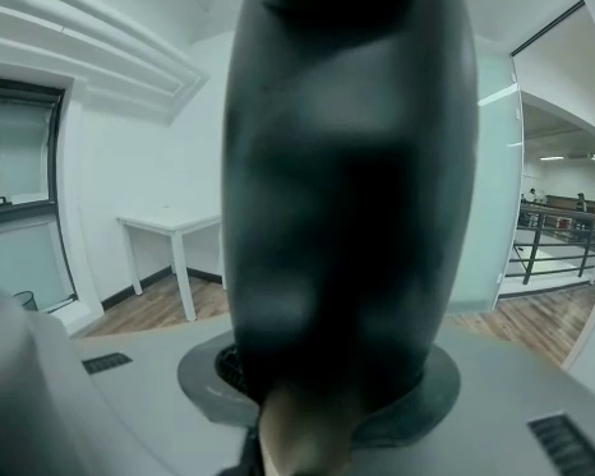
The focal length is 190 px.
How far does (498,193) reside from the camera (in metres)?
1.011

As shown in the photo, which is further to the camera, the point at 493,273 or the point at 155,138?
the point at 155,138

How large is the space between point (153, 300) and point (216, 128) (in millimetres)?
1684

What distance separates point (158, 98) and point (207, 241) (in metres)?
1.534

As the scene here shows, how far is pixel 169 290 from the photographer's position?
5.896 ft

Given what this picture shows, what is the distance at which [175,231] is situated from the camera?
1.170 meters

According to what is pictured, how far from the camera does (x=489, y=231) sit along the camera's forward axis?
1116mm

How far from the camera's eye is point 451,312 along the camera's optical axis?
4.595ft

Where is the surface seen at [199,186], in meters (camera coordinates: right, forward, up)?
(-0.954, 1.744, 0.469)

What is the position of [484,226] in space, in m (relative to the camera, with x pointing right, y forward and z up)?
(1.459, 1.119, 0.039)

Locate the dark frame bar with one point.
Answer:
(52, 143)

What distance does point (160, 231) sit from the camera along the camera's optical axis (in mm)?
1232

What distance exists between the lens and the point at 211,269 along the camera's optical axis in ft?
6.489

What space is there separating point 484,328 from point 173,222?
8.411ft

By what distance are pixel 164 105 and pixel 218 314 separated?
2.073 meters

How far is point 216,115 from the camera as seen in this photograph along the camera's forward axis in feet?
4.928
